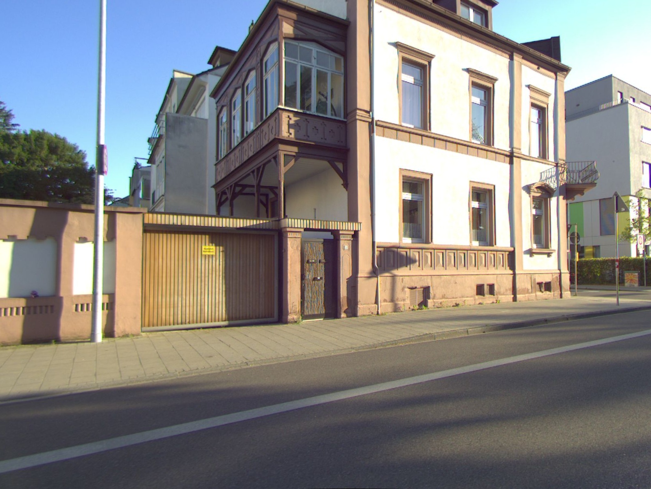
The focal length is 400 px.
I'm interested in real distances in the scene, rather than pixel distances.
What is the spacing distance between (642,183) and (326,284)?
114 feet

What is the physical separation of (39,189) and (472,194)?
42.9 metres

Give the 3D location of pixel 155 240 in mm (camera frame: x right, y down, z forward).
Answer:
(-3795, -81, 9261)

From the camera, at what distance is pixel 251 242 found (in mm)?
10306

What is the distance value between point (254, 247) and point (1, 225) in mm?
4849

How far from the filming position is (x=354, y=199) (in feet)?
37.2

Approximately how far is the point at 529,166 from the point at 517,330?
367 inches

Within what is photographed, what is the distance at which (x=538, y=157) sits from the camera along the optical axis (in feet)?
51.9

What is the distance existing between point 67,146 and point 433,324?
4754 centimetres

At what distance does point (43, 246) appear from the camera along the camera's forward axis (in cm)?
797

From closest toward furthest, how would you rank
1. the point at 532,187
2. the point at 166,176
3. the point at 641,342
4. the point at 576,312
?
the point at 641,342 → the point at 576,312 → the point at 532,187 → the point at 166,176

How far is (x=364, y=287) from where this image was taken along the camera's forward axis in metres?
11.3

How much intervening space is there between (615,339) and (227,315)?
8.35 m

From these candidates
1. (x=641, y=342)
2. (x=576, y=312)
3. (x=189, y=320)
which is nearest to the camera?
(x=641, y=342)

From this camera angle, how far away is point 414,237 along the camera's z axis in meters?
12.7

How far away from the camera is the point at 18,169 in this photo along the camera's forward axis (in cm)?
4005

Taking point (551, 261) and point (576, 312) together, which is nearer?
point (576, 312)

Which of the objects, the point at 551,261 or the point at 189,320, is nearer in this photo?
the point at 189,320

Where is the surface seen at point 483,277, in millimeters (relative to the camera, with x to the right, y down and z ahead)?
(5633, 1115, 13856)

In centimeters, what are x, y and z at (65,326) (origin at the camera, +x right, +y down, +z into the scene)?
(-496, 150, 803)

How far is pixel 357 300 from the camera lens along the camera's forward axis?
36.6 ft

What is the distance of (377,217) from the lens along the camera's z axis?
463 inches

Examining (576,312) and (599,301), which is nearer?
(576,312)
